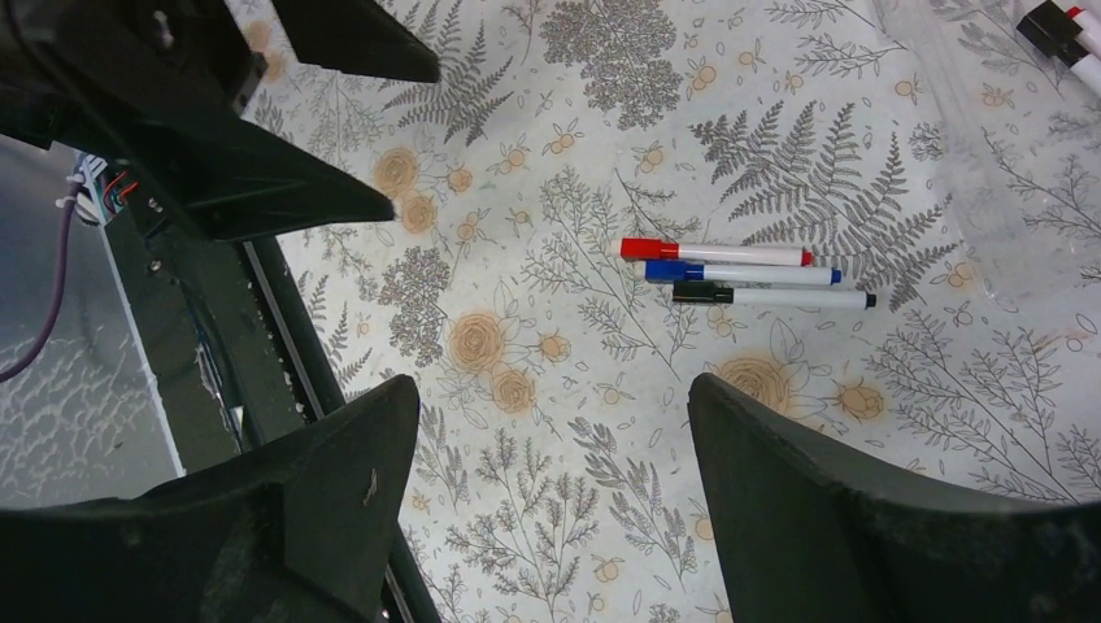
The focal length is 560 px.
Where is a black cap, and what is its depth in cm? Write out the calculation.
Pixel: (701, 292)
Edges: (673, 292), (732, 292)
Size in the image = 732 - 673 = 59 px
Actual size ≈ 3.3 cm
Depth = focal length · actual size / size in the image = 560 · 3.3 / 59 = 31.3 cm
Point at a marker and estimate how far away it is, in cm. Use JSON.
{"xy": [632, 249], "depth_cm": 33.1}
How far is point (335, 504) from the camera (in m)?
0.10
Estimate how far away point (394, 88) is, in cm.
42.9
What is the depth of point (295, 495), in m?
0.08
